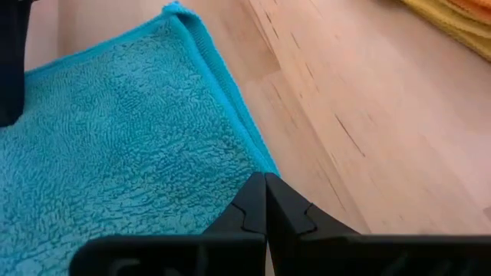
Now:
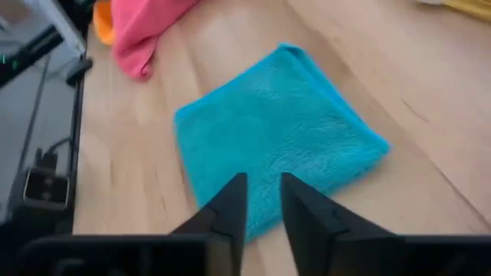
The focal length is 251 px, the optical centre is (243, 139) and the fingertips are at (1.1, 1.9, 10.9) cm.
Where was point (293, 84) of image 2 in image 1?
[179, 75]
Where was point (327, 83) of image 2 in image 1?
[232, 84]
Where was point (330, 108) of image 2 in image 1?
[226, 127]
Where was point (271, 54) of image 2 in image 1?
[154, 19]
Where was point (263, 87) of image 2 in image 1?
[133, 68]
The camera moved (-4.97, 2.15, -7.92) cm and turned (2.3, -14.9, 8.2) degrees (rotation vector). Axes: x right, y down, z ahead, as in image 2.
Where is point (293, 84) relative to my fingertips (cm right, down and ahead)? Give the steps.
Match in image 1: (179, 75)
Lens distortion: small
With the camera's turn undone = (179, 75) rotated by (-2.3, 14.9, -8.2) degrees = (238, 92)
Disparity in x = 238 - 293 = -55 px
Pixels from centre = 238 - 243 = -5 px
Depth = (focal length * move right - pixels from centre * move ahead) / disparity = (251 * (-4.97) - (-5) * (-7.92)) / (-55) = (-1247.47 - 39.6) / (-55) = -1287.07 / (-55) = 23.4 cm
Right of the camera = (x - centre x) * depth / focal length = (293 - 243) * 23.4 / 251 = 4.7 cm
Down from the camera = (y - centre y) * depth / focal length = (84 - 139) * 23.4 / 251 = -5.1 cm
Offset = (right, down, depth) - fingertips = (4.7, -5.1, 23.4) - (1.1, 1.9, 10.9) = (3.6, -7.0, 12.5) cm
Is that point where the fingertips would close? no
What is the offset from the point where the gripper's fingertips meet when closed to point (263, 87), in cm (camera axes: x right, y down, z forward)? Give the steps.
Match in image 1: (133, 68)
Lens distortion: small
With the camera's turn undone = (133, 68) rotated by (-2.3, 14.9, -8.2) degrees = (197, 94)
Disparity in x = 197 - 263 = -66 px
Pixels from centre = 197 - 243 = -46 px
Depth = (focal length * move right - pixels from centre * move ahead) / disparity = (251 * (-4.97) - (-46) * (-7.92)) / (-66) = (-1247.47 - 364.32) / (-66) = -1611.79 / (-66) = 24.4 cm
Right of the camera = (x - centre x) * depth / focal length = (263 - 243) * 24.4 / 251 = 1.9 cm
Down from the camera = (y - centre y) * depth / focal length = (87 - 139) * 24.4 / 251 = -5.1 cm
Offset = (right, down, depth) - fingertips = (1.9, -5.1, 24.4) - (1.1, 1.9, 10.9) = (0.8, -7.0, 13.5) cm
Is that point where the fingertips would close? no
